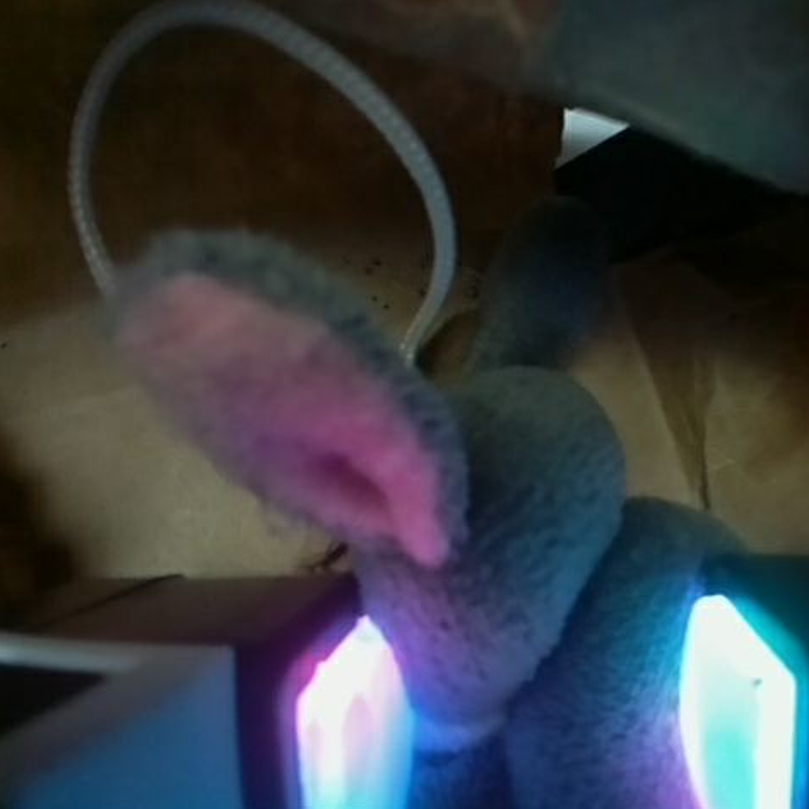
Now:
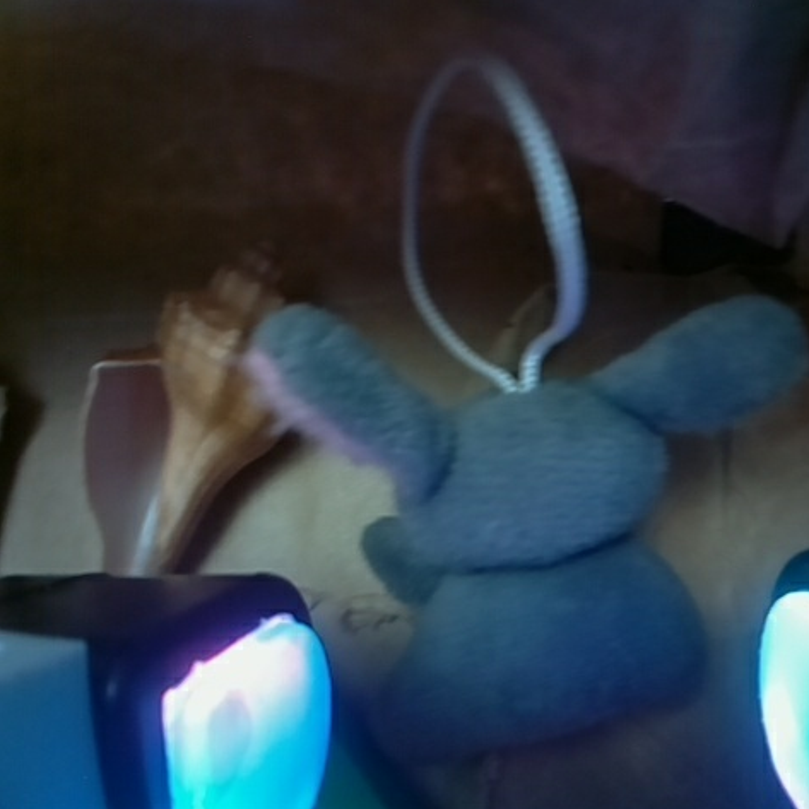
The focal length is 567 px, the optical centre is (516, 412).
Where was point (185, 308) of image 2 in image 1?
moved
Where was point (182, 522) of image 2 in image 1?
moved
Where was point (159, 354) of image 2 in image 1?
moved
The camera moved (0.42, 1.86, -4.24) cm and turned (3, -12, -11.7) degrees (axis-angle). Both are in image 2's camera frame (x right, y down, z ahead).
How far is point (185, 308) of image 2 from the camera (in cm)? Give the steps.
Match in image 1: it moved, so can't triangulate
Depth ≈ 9.3 cm
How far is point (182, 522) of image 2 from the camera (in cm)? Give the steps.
Match in image 1: it moved, so can't triangulate
Depth ≈ 10.2 cm
